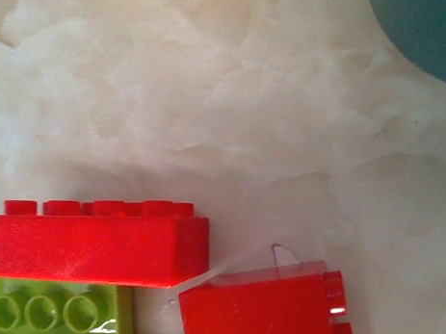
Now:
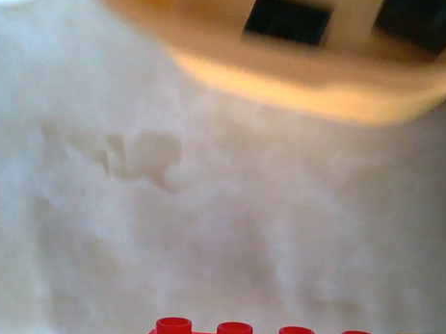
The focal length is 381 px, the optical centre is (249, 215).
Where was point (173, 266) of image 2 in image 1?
[20, 131]
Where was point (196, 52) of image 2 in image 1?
out of view
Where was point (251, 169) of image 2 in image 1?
[94, 3]
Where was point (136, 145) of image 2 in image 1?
out of view
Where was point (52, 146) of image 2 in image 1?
out of view
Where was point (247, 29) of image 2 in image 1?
out of view
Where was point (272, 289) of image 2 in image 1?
[123, 142]
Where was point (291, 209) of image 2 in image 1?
[140, 43]
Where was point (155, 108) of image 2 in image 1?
out of view
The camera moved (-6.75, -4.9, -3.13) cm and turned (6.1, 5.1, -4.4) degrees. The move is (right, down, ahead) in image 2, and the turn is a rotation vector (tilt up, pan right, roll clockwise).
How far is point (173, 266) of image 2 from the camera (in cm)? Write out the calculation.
Same point in image 1: (20, 131)
Lens distortion: small
With the camera's turn undone = (20, 131) rotated by (-6.1, -5.1, 4.4) degrees = (-17, 150)
Disparity in x = -17 - 173 = -190 px
Pixels from centre = -17 - 249 = -266 px
Depth = (focal length * move right - pixels from centre * move ahead) / disparity = (381 * (-6.75) - (-266) * (-3.13)) / (-190) = (-2571.75 - 832.58) / (-190) = -3404.33 / (-190) = 17.9 cm
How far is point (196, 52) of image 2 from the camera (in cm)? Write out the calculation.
Same point in image 1: out of view, so can't triangulate
Depth by eye ≈ 11.9 cm
